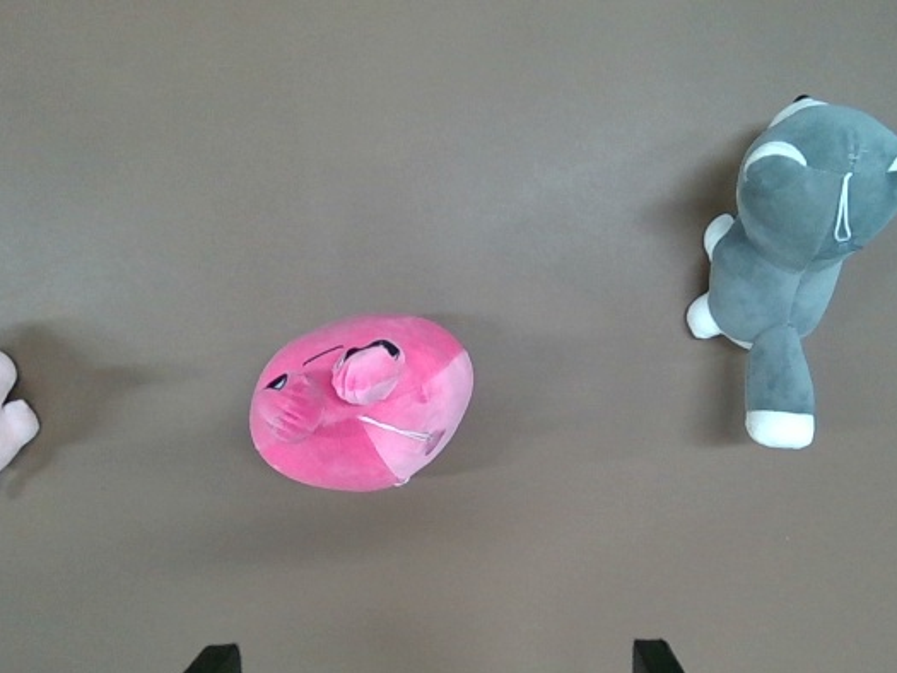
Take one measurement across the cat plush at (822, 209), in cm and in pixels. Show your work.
Real span ≈ 19.6 cm
Opposite edges: (747, 360), (869, 116)
Span in the image = √((869 - 747)² + (360 - 116)²) = 273 px
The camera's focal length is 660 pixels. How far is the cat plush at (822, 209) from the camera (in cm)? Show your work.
Distance from the camera = focal length × real span / span in the image = 660 × 19.6 / 273 = 47.4 cm
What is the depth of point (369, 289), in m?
0.618
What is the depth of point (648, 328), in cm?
62.3
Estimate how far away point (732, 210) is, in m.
0.602
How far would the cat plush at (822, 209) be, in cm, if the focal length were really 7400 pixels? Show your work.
Distance from the camera = focal length × real span / span in the image = 7400 × 19.6 / 273 = 531.3 cm
